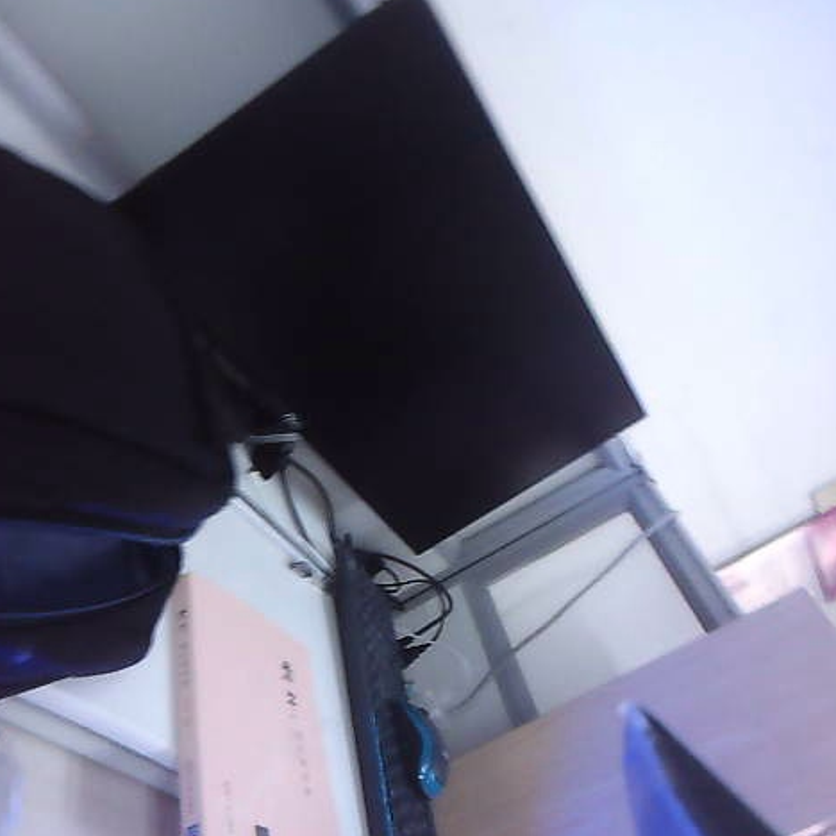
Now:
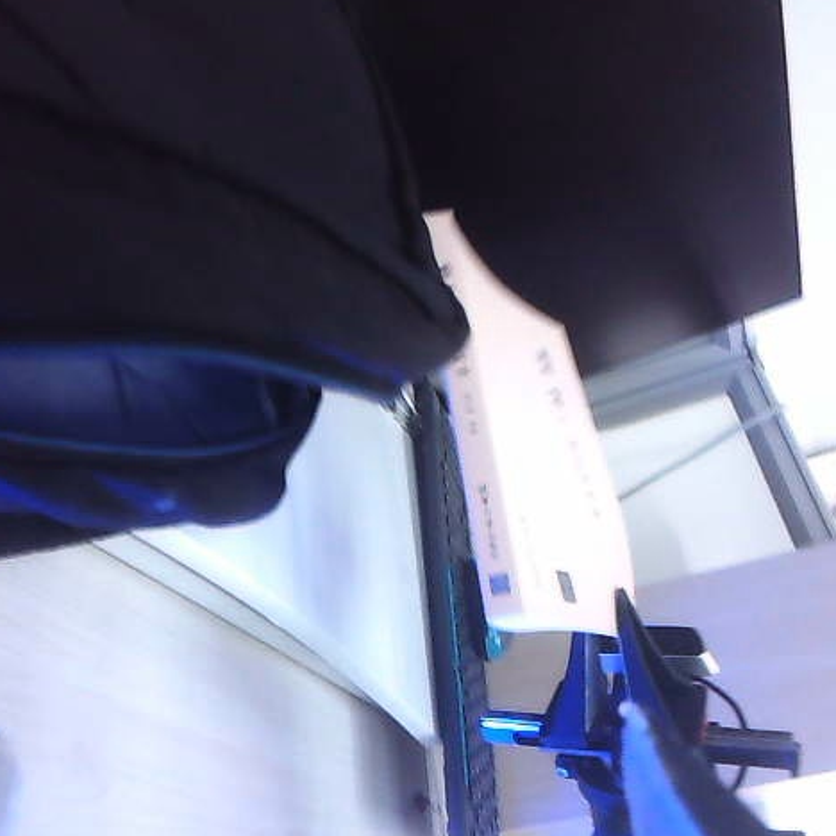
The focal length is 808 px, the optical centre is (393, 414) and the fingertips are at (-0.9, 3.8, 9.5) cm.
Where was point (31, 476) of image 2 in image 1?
out of view
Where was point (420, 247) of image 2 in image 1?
[213, 429]
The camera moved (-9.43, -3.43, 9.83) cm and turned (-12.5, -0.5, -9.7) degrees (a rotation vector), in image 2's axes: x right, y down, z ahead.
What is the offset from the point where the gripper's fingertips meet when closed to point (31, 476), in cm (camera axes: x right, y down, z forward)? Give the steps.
Match in image 1: out of view, so can't triangulate
Depth by eye ~ 24.4 cm
Right of the camera = (x - centre x) * depth / focal length = (31 - 393) * 24.4 / 808 = -10.9 cm
Down from the camera = (y - centre y) * depth / focal length = (476 - 414) * 24.4 / 808 = 1.9 cm
From the fingertips = (right, down, depth) - fingertips = (-10.9, 1.9, 24.4) - (-0.9, 3.8, 9.5) = (-10.0, -1.9, 14.9) cm
Between the fingers? no
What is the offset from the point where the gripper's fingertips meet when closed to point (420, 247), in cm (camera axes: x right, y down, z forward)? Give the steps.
Match in image 1: (213, 429)
Lens distortion: small
Corrected for the turn = (213, 429) rotated by (12.5, 0.5, 9.7) degrees = (231, 220)
Shift in x = 231 - 420 = -189 px
Pixels from centre = 231 - 393 = -162 px
Depth = (focal length * move right - pixels from centre * move ahead) / shift = (808 * (-9.43) - (-162) * 9.83) / (-189) = (-7619.44 - (-1592.46)) / (-189) = -6026.98 / (-189) = 31.9 cm
Right of the camera = (x - centre x) * depth / focal length = (420 - 393) * 31.9 / 808 = 1.1 cm
Down from the camera = (y - centre y) * depth / focal length = (247 - 414) * 31.9 / 808 = -6.6 cm
From the fingertips = (right, down, depth) - fingertips = (1.1, -6.6, 31.9) - (-0.9, 3.8, 9.5) = (2.0, -10.4, 22.4) cm
Between the fingers? no
